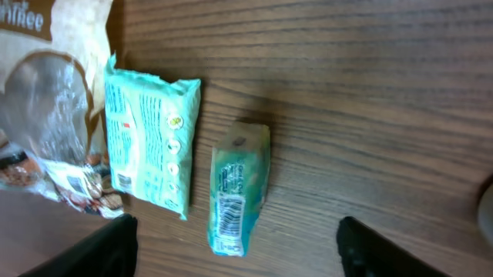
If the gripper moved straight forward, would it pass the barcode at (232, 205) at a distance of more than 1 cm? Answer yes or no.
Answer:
yes
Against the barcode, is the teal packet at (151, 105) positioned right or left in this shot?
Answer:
left
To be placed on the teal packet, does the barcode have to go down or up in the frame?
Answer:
up
